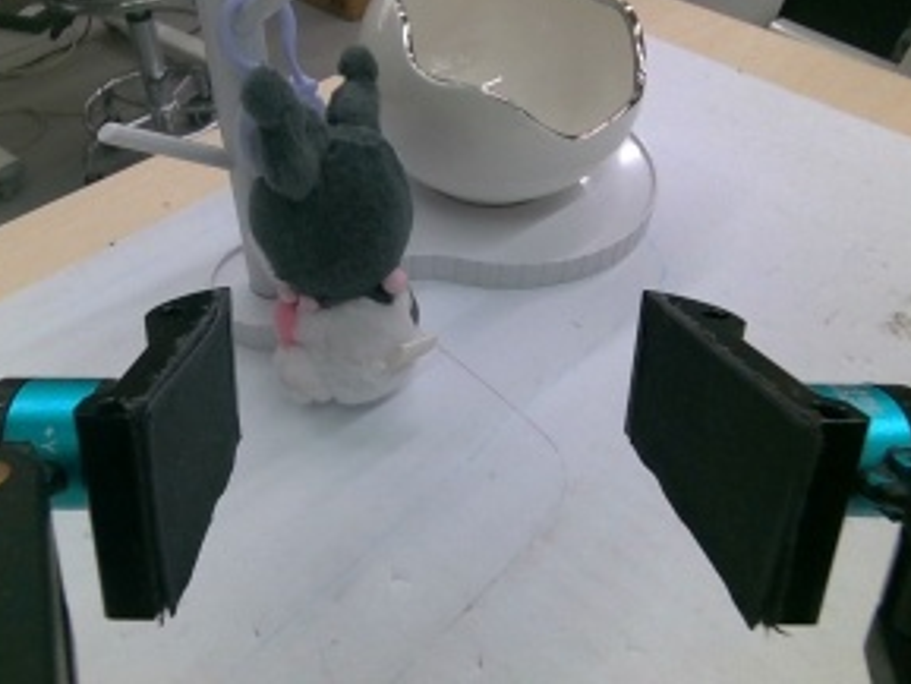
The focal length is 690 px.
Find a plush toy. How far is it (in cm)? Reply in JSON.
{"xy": [329, 203], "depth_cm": 22.1}
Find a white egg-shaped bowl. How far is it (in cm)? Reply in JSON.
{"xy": [505, 45], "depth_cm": 35.3}
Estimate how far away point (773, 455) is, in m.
0.07
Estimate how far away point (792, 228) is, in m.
0.35
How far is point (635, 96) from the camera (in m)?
0.30
